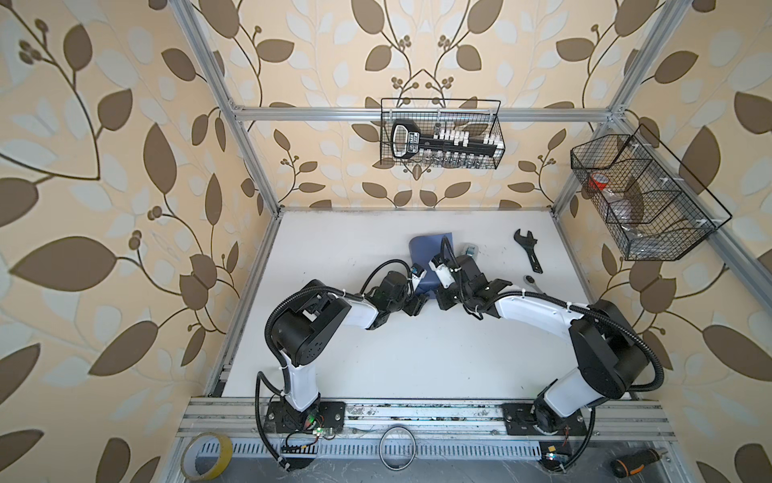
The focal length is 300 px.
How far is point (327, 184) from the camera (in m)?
1.167
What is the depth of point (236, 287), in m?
0.998
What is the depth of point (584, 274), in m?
1.088
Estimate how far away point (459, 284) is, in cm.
70.8
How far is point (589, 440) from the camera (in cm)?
70.1
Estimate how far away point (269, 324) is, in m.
0.475
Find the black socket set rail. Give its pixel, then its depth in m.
(407, 140), 0.851 m
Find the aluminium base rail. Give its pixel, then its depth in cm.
(208, 429), 74.7 cm
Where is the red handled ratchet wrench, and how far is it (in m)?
(527, 278), 1.003 m
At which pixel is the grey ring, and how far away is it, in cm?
(384, 434), 69.2 cm
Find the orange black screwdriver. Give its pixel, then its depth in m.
(625, 465), 0.665 m
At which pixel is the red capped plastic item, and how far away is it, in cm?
(598, 178), 89.5 cm
